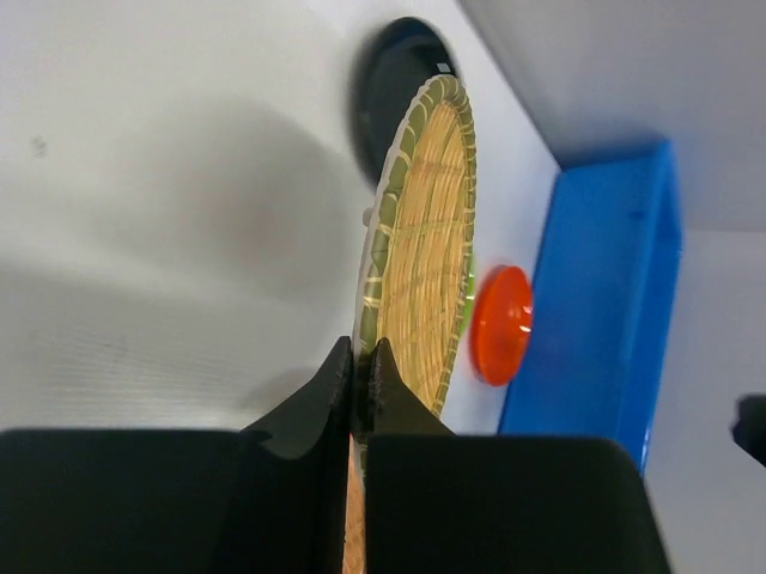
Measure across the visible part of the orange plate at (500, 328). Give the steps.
Physical size ≈ 14.3 cm
Opposite edges: (490, 382), (512, 267)
Size in pixels = √((512 − 490)² + (382 − 267)²) = 117 px
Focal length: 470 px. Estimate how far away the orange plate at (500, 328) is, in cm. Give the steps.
Distance = focal length × physical size / size in pixels = 470 × 14.3 / 117 = 57.4 cm
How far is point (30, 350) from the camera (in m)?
0.20
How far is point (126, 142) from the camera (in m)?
0.22
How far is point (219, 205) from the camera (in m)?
0.27
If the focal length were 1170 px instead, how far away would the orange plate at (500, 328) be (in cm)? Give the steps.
Distance = focal length × physical size / size in pixels = 1170 × 14.3 / 117 = 143.0 cm
